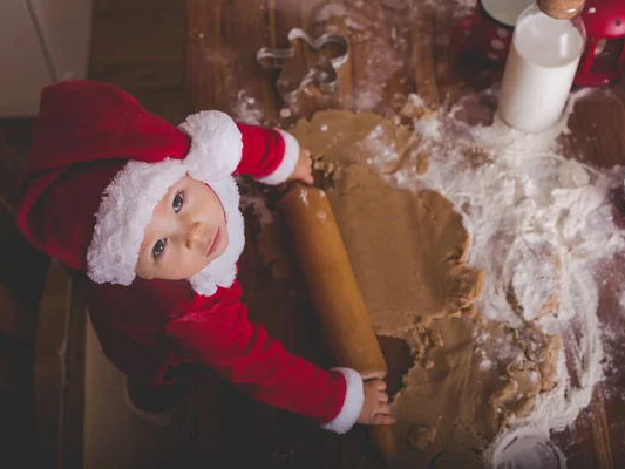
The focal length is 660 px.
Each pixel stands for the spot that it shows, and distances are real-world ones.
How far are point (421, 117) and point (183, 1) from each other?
1.24 m

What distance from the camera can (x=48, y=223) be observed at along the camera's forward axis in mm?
716

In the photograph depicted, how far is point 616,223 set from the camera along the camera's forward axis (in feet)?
3.24

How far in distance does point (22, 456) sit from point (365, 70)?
95cm

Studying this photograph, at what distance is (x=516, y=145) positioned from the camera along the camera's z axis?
1065 mm

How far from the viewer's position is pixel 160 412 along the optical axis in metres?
1.09

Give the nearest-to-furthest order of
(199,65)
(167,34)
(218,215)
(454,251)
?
(218,215) < (454,251) < (199,65) < (167,34)

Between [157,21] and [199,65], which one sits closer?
[199,65]

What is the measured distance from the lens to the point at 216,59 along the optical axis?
46.1 inches

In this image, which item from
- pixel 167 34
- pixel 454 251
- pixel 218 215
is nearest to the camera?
pixel 218 215

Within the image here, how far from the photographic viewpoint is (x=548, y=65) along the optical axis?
99 centimetres

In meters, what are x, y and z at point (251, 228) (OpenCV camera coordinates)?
(-0.10, -0.01, 1.03)

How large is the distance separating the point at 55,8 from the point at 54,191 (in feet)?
4.20

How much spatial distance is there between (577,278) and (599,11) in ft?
1.29

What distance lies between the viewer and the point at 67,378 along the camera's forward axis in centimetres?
116

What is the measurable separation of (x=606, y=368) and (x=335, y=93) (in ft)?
1.98

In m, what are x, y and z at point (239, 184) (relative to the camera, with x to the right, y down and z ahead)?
(-0.12, -0.08, 1.07)

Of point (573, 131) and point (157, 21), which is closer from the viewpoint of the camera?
point (573, 131)

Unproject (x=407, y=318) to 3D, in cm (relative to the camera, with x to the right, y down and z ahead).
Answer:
(14, 12, 95)

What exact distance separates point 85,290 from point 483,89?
2.57 ft

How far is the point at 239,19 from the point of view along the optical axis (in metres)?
1.21

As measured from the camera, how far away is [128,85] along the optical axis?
1966 millimetres
